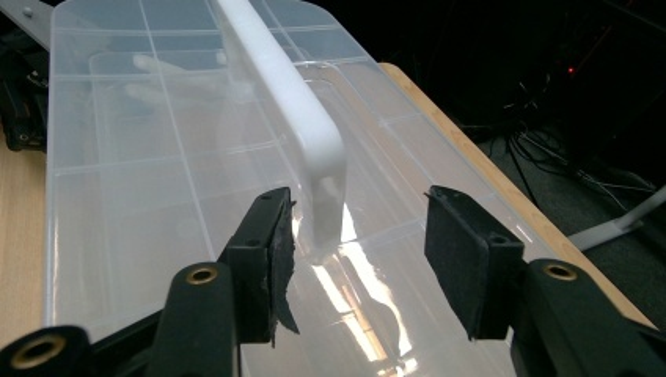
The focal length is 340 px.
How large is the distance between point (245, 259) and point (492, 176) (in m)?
0.45

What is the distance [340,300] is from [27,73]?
0.34m

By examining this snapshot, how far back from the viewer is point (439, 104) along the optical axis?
1.66 metres

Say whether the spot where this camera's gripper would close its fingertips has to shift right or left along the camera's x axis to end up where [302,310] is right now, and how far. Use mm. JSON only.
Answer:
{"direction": "left", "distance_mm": 34}

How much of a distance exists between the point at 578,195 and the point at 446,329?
5.244 feet

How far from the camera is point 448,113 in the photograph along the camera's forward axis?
5.496 feet

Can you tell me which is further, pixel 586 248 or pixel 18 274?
pixel 586 248

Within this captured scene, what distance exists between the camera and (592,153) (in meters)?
1.51

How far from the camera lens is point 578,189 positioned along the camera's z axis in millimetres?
1566

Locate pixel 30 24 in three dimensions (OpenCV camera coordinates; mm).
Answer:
(-238, -129, 268)

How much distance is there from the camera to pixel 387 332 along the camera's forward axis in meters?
0.29

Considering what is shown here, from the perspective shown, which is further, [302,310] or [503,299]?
[302,310]

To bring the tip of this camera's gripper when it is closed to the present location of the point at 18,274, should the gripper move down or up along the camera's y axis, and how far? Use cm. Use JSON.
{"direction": "down", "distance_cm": 6.0}

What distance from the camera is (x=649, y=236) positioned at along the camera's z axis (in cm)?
143.5

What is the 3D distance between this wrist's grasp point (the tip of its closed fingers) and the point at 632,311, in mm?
410

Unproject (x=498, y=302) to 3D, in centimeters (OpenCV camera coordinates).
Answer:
(3.6, 2.5, 7.4)

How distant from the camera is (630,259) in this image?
1326 mm

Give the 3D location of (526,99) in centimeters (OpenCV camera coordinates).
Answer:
(94.0, -42.8, 163.9)

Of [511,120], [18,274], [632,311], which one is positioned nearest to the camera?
[18,274]

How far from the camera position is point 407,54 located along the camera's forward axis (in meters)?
1.48

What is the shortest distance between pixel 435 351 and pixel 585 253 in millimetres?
1355

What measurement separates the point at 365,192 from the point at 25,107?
32.3 centimetres

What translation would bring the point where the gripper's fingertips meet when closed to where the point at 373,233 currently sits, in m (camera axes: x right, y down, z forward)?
(0.033, 0.039, 0.238)

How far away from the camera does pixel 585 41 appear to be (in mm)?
1593

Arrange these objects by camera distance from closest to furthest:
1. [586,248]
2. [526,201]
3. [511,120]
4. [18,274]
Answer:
[18,274] < [526,201] < [586,248] < [511,120]

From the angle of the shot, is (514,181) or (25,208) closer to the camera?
(25,208)

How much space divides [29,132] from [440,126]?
48.4 cm
